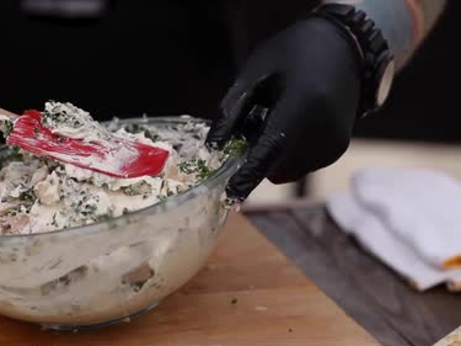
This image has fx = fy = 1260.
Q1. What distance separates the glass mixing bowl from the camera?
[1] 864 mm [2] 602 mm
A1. 1

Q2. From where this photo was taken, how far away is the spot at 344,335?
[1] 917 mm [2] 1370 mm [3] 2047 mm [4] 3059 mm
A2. 1

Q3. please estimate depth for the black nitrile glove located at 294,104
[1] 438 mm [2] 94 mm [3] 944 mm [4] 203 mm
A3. 3

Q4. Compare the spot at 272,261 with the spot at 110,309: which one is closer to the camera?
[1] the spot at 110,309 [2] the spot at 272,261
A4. 1

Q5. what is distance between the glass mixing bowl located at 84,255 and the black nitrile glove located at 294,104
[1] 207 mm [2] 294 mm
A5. 1

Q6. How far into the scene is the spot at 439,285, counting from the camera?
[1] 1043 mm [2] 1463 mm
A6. 1

